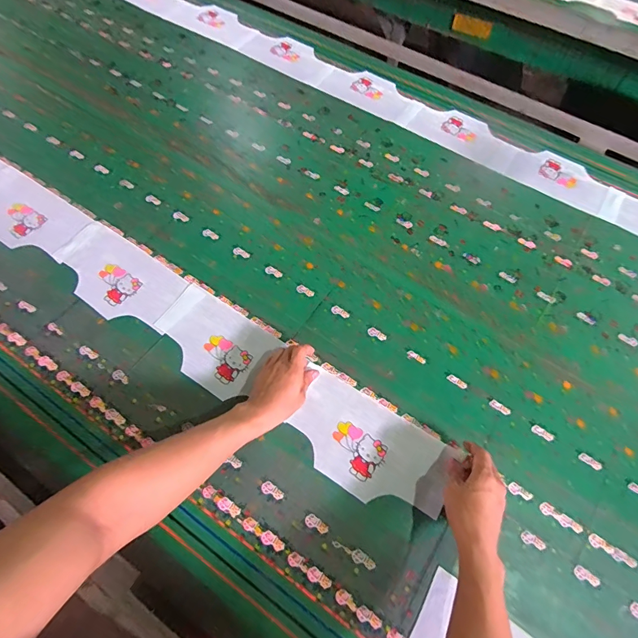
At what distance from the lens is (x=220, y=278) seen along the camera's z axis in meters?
0.722

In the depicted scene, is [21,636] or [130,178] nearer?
[21,636]

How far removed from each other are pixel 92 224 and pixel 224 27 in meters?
0.759

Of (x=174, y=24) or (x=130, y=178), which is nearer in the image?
(x=130, y=178)

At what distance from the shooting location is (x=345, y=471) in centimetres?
56.9

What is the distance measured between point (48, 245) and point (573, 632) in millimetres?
1032

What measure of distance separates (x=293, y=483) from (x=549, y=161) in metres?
0.882

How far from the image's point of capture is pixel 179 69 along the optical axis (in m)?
1.020

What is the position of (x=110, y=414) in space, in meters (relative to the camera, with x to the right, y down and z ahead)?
(-0.325, 0.149, 0.599)

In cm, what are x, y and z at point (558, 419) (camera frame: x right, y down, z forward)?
(38.3, 16.1, 61.4)

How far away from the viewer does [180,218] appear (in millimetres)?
783

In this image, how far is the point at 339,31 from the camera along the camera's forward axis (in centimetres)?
111.9

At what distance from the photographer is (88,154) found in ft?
2.830

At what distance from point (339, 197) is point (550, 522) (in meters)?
0.681

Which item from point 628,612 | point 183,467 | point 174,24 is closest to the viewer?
point 183,467

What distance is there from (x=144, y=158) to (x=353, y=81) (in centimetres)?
55.8

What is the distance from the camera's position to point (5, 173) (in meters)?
0.811

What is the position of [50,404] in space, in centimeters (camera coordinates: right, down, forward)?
(-42.6, 13.6, 61.1)

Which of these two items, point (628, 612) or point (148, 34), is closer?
point (628, 612)

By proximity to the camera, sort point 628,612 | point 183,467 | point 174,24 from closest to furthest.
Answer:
point 183,467 → point 628,612 → point 174,24

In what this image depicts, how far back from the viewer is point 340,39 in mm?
1105

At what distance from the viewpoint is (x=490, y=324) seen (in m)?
0.695

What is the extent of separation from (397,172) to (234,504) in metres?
0.727
